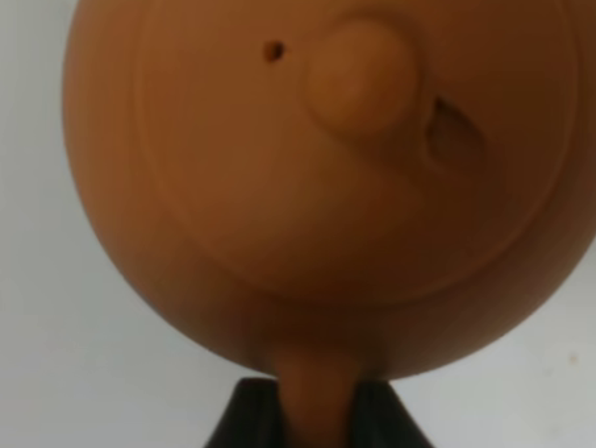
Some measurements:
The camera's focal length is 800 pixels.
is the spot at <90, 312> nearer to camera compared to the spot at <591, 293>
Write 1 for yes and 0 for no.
0
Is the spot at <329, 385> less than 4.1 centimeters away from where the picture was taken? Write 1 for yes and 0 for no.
0
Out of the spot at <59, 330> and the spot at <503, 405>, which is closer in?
the spot at <503, 405>
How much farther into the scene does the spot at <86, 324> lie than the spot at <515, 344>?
9.5 centimeters
